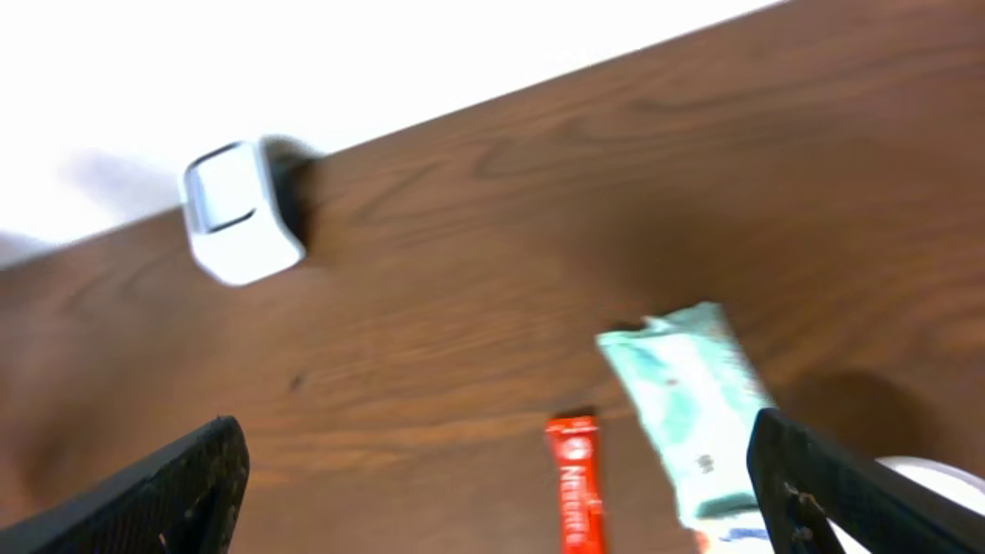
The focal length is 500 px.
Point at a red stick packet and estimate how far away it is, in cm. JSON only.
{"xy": [573, 431], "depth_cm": 35.9}
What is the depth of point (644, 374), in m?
0.345
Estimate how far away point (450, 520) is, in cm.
36.2
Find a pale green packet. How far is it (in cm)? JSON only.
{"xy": [679, 362], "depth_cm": 33.8}
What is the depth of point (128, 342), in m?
0.545
